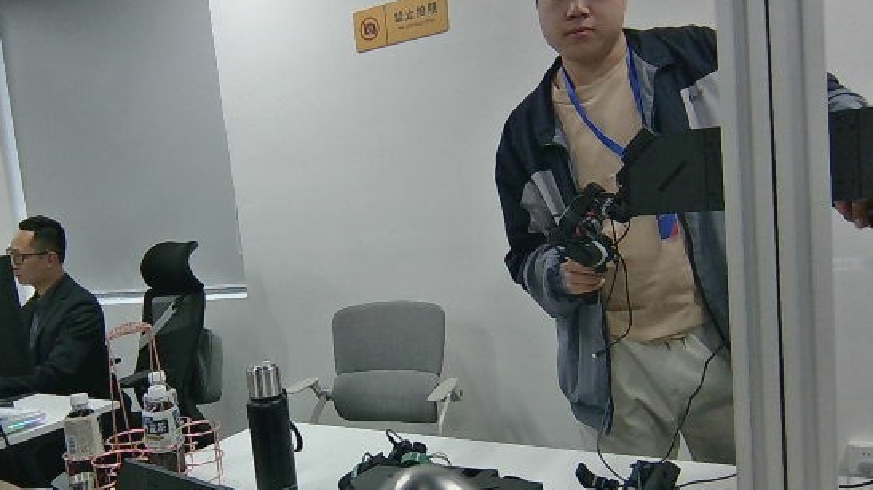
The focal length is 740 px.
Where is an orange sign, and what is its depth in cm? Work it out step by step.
Pixel: (417, 16)
Opposite edges: (396, 0), (406, 41)
Apparent size = √((406 − 396)² + (41 − 0)²) = 42 px
Physical size ≈ 15.5 cm
Depth = focal length × physical size ÷ apparent size = 740 × 15.5 ÷ 42 = 273.1 cm
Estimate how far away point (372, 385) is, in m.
2.63
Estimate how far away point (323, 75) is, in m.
2.99
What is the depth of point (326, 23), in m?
2.94
